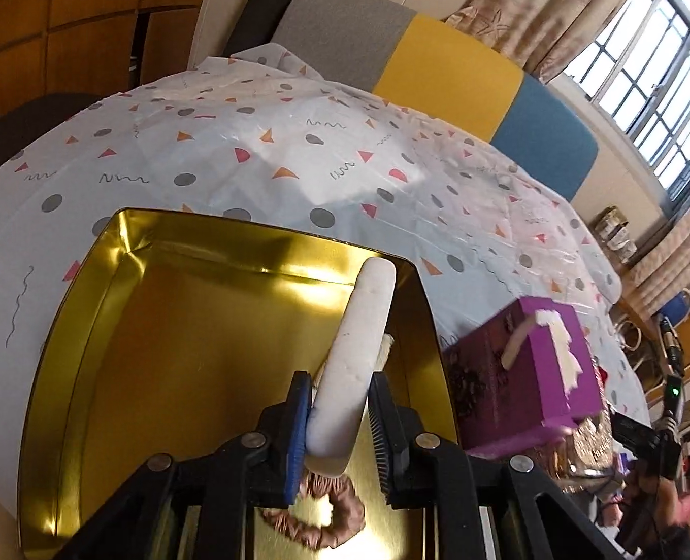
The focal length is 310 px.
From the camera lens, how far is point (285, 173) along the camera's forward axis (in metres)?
0.38

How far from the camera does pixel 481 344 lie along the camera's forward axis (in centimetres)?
23.1

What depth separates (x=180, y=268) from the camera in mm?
254

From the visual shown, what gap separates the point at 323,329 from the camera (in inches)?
10.59

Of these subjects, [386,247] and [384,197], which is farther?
[384,197]

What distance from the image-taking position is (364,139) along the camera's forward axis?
0.51m

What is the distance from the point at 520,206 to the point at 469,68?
0.47 metres

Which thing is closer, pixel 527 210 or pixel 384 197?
pixel 384 197

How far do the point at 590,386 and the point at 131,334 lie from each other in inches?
13.39

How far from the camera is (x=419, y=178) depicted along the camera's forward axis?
1.792ft

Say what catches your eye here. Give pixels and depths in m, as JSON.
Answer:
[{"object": "shiny gold metal tray", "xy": [86, 319], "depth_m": 0.176}]

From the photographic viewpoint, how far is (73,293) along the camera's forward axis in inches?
6.15

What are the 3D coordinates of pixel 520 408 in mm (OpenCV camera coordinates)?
(115, 82, 168)

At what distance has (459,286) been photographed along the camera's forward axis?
39.5cm

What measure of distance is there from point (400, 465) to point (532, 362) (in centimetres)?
15.8

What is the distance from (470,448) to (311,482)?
11.7 centimetres

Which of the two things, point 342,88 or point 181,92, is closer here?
point 181,92

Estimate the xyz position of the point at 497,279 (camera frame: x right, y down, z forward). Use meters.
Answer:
(0.235, -0.004, 0.442)
